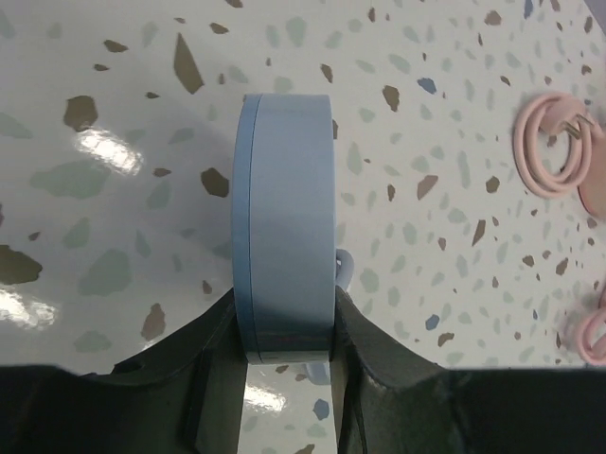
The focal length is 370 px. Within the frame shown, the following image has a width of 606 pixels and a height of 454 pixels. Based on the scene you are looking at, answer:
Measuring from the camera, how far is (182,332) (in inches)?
3.72

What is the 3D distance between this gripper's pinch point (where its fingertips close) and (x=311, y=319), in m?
0.043

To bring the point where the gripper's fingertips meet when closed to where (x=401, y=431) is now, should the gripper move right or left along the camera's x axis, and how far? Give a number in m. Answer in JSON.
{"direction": "right", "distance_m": 0.021}

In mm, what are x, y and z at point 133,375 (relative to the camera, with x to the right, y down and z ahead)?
(-31, 26, 65)

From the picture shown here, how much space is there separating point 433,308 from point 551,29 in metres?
0.301

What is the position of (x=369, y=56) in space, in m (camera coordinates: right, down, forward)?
(0.044, -0.125, 0.264)

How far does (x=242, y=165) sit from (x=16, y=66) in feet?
0.505

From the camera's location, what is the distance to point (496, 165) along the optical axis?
33.1cm

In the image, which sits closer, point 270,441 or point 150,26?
point 150,26

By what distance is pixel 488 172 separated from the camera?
0.326m

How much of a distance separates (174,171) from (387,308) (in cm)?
18.0

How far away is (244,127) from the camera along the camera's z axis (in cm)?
10.6

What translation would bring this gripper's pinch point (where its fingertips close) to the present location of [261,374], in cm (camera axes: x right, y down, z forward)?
(-2.2, 6.8, 8.9)

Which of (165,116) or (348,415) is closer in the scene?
(348,415)

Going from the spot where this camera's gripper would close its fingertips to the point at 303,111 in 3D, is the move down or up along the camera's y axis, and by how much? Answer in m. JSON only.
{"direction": "up", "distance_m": 0.060}

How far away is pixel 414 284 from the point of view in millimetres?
292

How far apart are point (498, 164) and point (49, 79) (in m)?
0.336

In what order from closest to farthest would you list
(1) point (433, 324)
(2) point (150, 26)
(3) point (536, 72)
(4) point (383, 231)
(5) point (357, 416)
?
(5) point (357, 416) → (2) point (150, 26) → (4) point (383, 231) → (1) point (433, 324) → (3) point (536, 72)

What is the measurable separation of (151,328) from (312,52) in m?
0.199

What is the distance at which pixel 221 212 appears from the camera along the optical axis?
221mm

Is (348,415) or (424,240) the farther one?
(424,240)

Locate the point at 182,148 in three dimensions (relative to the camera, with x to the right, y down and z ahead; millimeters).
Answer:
(-72, -46, 209)

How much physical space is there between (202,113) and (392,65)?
0.149 m

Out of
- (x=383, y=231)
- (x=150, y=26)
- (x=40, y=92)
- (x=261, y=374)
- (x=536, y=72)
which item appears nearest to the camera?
(x=40, y=92)

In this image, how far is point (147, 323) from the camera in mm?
205

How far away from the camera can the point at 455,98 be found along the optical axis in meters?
0.305

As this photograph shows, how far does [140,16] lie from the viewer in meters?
0.197
